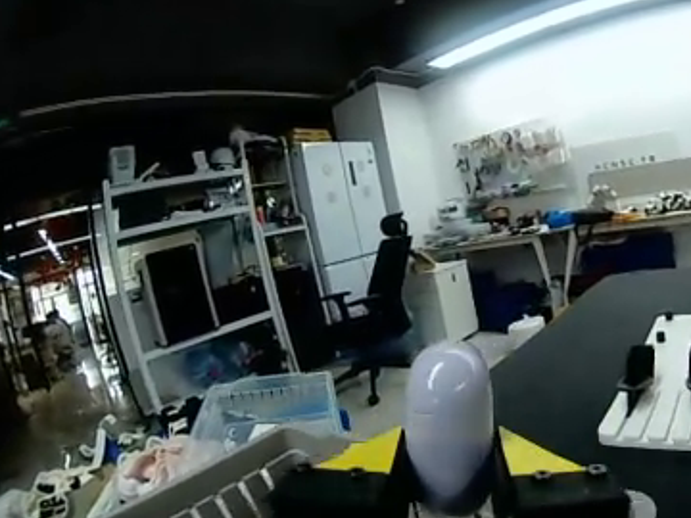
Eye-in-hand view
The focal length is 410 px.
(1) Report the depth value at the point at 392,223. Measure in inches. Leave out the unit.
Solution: 106.2
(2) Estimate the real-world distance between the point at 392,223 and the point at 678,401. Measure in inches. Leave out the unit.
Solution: 98.1
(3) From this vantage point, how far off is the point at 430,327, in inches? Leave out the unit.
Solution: 117.5
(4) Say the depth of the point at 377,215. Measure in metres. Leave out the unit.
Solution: 3.836
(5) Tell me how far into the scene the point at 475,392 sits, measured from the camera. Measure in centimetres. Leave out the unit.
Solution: 8.9
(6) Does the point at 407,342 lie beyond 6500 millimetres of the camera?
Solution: No
